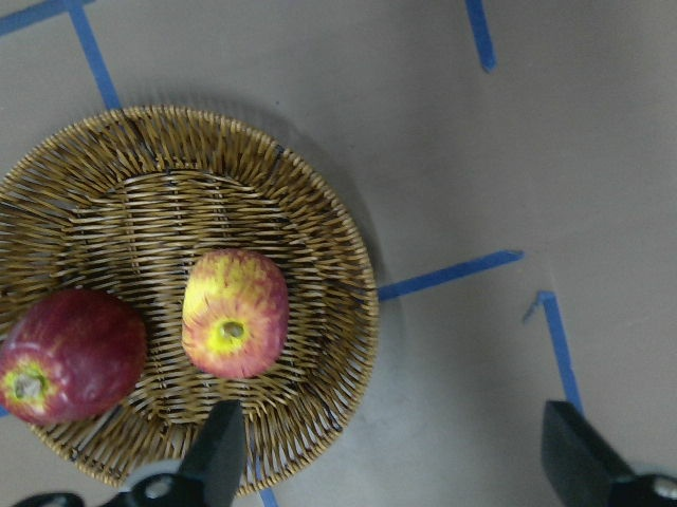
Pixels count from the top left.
Input: Is pixel 552,95 less than 80 centimetres away from where the picture was taken?
Output: yes
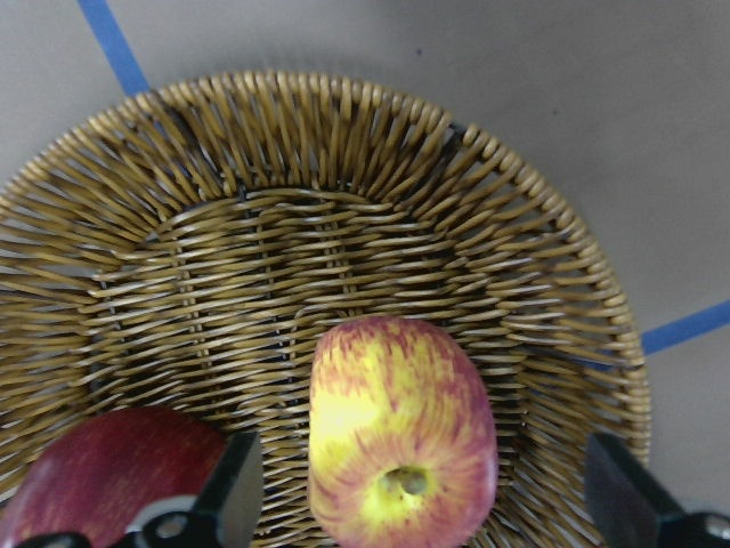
Input: Is pixel 569,168 less than 50 centimetres away from where the picture was taken?
Output: yes
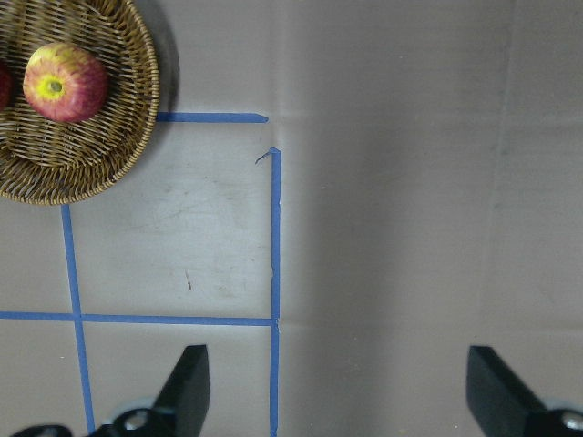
Input: Is pixel 295,310 less than 25 centimetres away from where the picture was taken?
Output: no
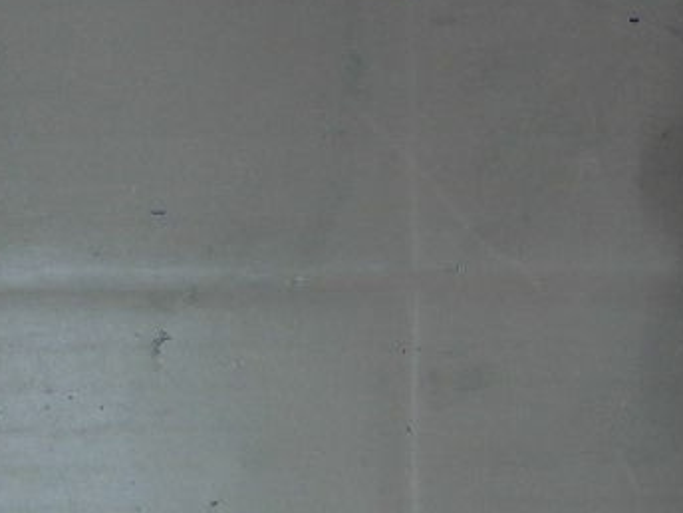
Input: Is pixel 545,384 less than 80 centimetres away from where the picture was taken?
Output: yes
